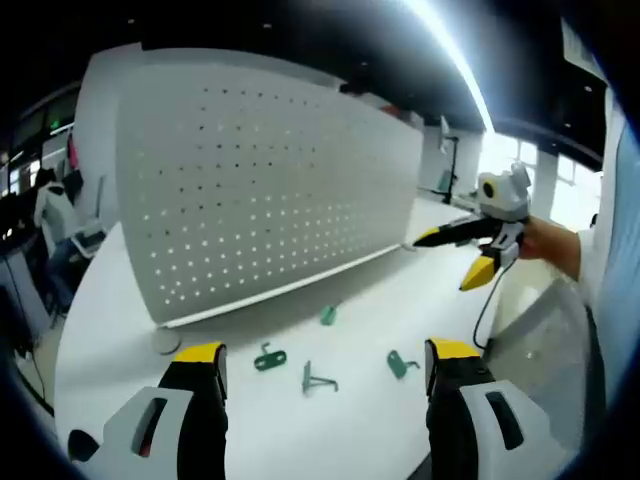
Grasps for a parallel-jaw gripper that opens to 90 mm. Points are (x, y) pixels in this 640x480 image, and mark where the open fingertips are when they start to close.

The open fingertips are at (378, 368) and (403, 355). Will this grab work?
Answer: Yes

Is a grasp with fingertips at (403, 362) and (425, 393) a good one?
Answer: No

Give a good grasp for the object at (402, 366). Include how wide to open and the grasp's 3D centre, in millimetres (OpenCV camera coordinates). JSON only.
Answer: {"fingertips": [[385, 351], [407, 381]], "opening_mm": 60, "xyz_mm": [99, 165, 243]}

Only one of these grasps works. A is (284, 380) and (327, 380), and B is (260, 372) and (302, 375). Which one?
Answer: A

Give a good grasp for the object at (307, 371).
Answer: [[294, 376], [319, 378]]

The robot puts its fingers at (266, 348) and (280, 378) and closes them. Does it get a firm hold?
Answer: Yes

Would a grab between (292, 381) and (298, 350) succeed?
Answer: No

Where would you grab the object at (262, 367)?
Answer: [[242, 369], [297, 355]]

